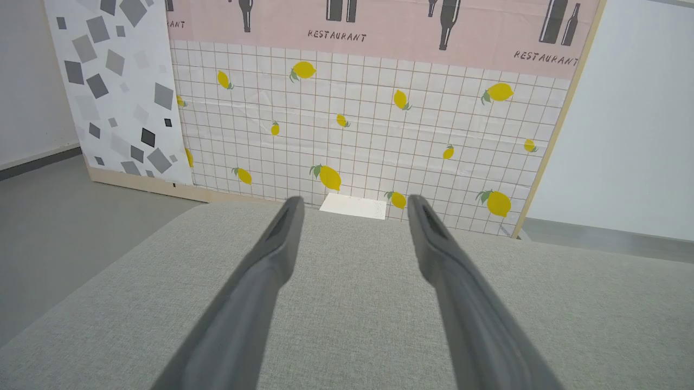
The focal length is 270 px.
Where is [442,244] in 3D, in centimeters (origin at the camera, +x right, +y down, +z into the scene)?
(3.5, 2.1, 9.3)

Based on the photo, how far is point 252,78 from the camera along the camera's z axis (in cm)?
86.4

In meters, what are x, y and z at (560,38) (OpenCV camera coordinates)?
(0.584, -0.394, 0.683)

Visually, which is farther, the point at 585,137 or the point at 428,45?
the point at 585,137

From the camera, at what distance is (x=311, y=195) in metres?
1.009

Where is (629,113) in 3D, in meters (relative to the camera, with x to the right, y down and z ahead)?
(0.981, -0.243, 0.855)

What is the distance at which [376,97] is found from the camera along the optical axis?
82.5cm

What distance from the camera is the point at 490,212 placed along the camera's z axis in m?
0.906

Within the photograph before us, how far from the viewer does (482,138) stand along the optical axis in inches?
32.14

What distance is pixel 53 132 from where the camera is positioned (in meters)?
1.316

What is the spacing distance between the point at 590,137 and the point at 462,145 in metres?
0.511

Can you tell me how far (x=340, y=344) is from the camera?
0.237 m

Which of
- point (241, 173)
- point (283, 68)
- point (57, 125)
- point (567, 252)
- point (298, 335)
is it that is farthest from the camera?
point (57, 125)

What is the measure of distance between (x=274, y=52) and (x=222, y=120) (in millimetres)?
308

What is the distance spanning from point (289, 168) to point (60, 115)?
1.378 m

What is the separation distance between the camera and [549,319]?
27.4 cm

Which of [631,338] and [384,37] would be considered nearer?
[631,338]

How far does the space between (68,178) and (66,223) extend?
17.99 inches

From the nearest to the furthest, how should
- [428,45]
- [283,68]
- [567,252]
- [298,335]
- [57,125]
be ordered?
1. [298,335]
2. [567,252]
3. [428,45]
4. [283,68]
5. [57,125]

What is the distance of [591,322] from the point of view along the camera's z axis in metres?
0.273

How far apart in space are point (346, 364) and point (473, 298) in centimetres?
19.4

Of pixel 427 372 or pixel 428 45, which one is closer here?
pixel 427 372

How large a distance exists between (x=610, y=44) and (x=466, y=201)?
66.8 centimetres
